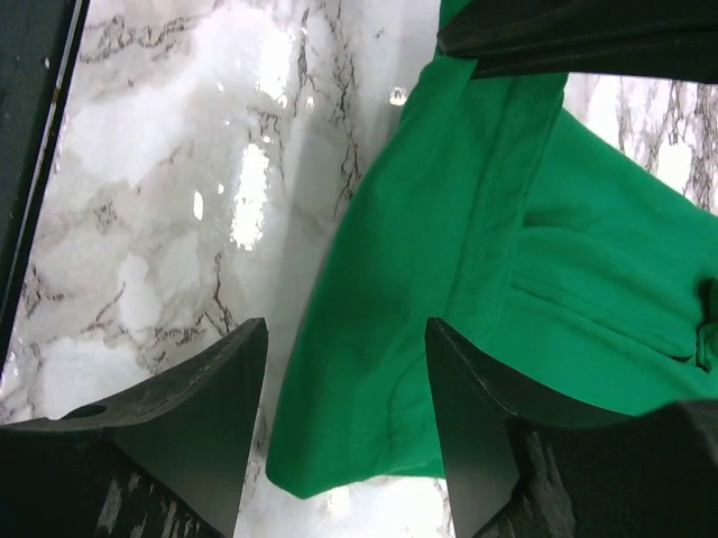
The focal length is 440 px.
> Give me the depth of the spot at pixel 478,456. Answer in a sentence.
The camera is 8.4 centimetres from the spot at pixel 478,456.
> need distance the spot at pixel 478,456 to the spot at pixel 514,276
Answer in a sentence.
It comes to 16.1 centimetres.
> Camera-wise, the spot at pixel 514,276 or the spot at pixel 189,475, which is closer? Tell me briefly.
Should be the spot at pixel 189,475.
> Is the spot at pixel 555,333 nearer the camera than the spot at pixel 457,517, or is it the reverse? Tell me briefly.
The spot at pixel 457,517.
> how far apart the spot at pixel 617,307 and the spot at pixel 555,317
Tell me briefly.
Somewhere around 5.2 centimetres.
